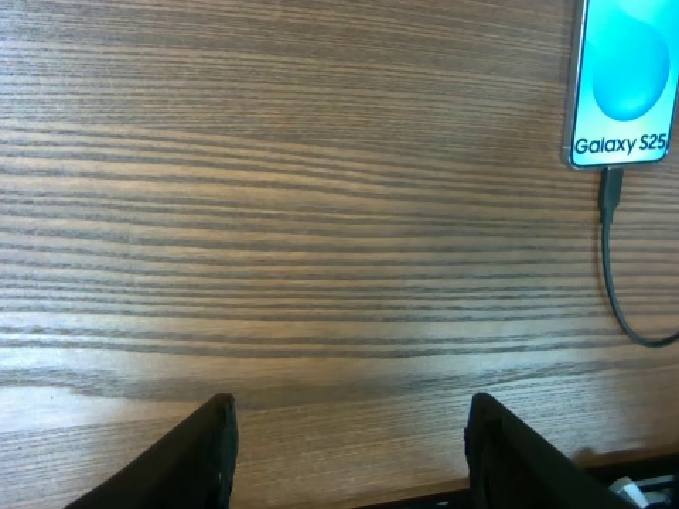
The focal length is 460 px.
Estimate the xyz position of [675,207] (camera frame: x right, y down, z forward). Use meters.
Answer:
(0.221, -0.031, 0.291)

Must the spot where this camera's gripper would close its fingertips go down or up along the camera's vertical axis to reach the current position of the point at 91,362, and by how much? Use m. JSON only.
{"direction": "down", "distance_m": 0.020}

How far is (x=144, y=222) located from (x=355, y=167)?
105mm

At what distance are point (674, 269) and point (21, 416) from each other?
1.324 ft

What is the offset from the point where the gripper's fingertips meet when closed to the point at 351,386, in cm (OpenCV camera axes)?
(0.5, 4.5, 17.7)

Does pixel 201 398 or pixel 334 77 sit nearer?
pixel 334 77

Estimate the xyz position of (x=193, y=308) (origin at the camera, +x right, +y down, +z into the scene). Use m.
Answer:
(-0.074, 0.028, 0.236)

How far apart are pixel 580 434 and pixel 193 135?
0.334m

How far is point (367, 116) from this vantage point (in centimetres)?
22.8

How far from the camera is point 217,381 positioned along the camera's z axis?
250 mm

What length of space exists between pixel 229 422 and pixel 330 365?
17.7 centimetres

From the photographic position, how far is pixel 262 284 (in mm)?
240

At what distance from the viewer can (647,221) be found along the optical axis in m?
0.289

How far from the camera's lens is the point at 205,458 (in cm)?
7.6

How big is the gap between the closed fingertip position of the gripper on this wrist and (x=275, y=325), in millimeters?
158

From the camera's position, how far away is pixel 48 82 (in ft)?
0.635

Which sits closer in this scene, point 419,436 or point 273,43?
point 273,43

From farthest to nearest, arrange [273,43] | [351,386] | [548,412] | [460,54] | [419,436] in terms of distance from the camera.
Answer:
1. [548,412]
2. [419,436]
3. [351,386]
4. [460,54]
5. [273,43]

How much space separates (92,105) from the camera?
0.200m

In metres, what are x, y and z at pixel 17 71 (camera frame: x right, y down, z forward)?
(-0.131, -0.075, 0.190)

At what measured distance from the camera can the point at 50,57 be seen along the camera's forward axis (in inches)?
7.53

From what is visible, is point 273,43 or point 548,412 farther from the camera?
point 548,412

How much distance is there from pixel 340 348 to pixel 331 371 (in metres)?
0.015

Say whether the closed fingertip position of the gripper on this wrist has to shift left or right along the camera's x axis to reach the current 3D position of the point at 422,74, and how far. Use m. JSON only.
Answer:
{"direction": "right", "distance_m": 0.039}

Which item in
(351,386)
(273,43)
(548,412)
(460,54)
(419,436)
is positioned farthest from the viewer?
(548,412)

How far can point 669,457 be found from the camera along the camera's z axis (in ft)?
1.184

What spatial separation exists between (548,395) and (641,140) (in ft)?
0.576
